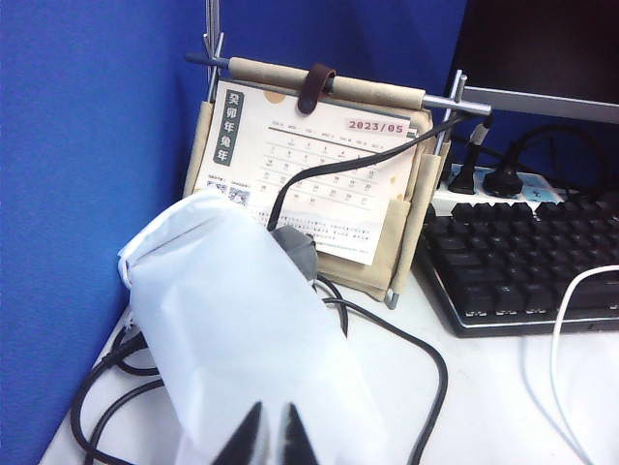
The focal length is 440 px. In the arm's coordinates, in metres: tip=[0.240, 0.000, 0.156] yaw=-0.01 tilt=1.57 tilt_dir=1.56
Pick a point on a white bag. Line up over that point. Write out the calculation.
White bag: pixel (241, 329)
Spot straight below the gripper: below the picture
Error right in the picture ≈ -0.027 m
Error up in the picture ≈ 0.113 m
Picture right, in the arm's axes = (cos(yaw), sin(yaw)) = (cos(-0.01), sin(-0.01)) = (1.000, -0.010)
Picture up, in the arm's axes = (-sin(yaw), cos(yaw)) = (0.010, 1.000)
Move = error right × picture right + error up × picture up = -0.027 × (1.000, -0.010) + 0.113 × (0.010, 1.000) = (-0.026, 0.113) m
Target = tip + move = (0.240, 0.000) + (-0.026, 0.113) = (0.214, 0.113) m
Length of the move = √((-0.026)² + 0.113²) = 0.116 m
Lined up before moving (within 0.02 m)? 0.116 ≥ 0.02, so no
